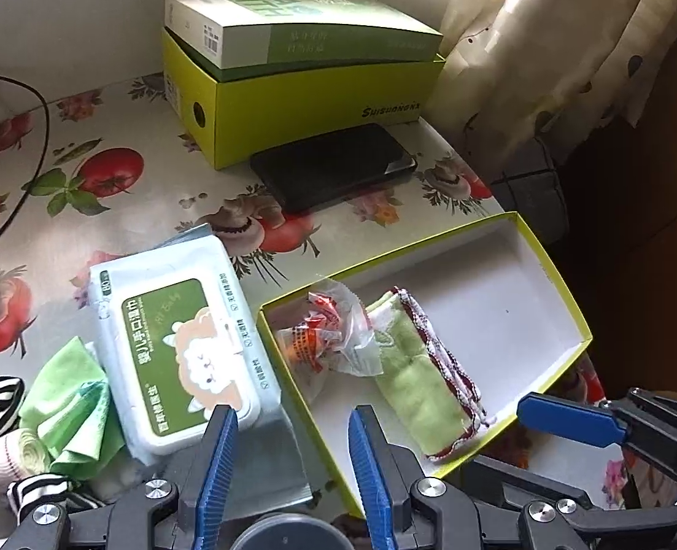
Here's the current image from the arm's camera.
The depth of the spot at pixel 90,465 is 16 centimetres.
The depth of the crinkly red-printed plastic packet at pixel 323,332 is 24 centimetres.
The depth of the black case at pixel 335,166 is 36 centimetres.
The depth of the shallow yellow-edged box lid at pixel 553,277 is 34 centimetres.
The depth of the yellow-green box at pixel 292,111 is 32 centimetres.
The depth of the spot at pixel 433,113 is 46 centimetres.
